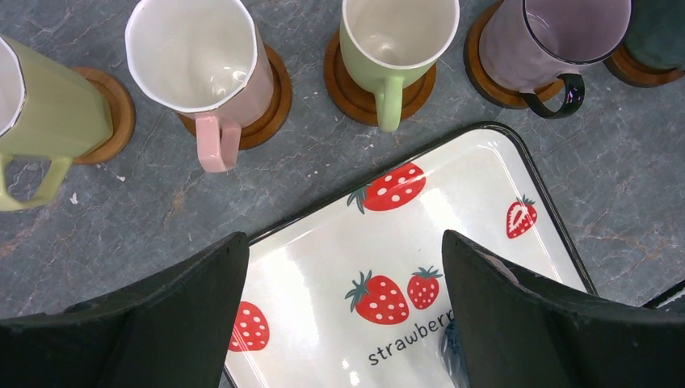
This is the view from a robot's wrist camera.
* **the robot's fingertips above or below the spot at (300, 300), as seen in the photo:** Above
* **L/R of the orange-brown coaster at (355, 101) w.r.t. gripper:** Right
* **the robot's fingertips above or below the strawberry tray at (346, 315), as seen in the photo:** Above
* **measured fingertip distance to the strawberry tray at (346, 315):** 22 centimeters
